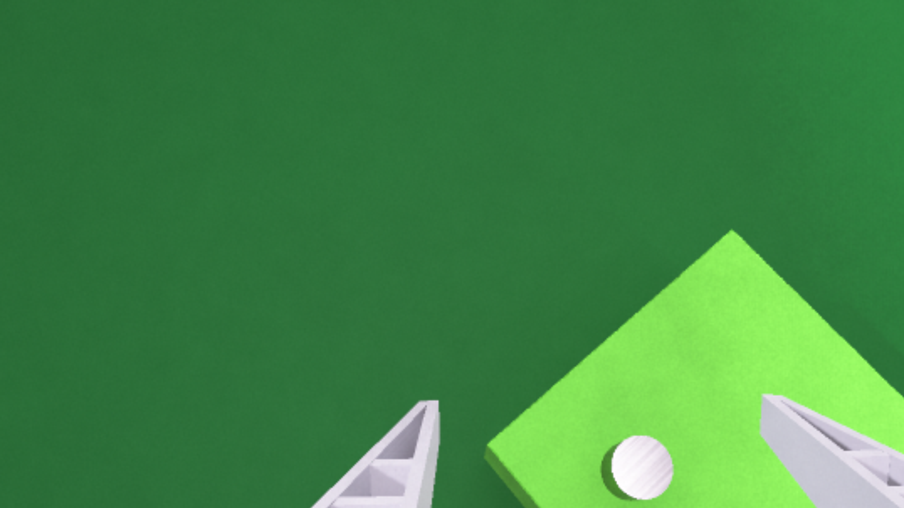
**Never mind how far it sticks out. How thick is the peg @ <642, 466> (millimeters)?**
16 millimeters

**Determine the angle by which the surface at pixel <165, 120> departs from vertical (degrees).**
90°

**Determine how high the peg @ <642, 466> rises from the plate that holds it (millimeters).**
17 millimeters

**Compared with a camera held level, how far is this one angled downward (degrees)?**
70°

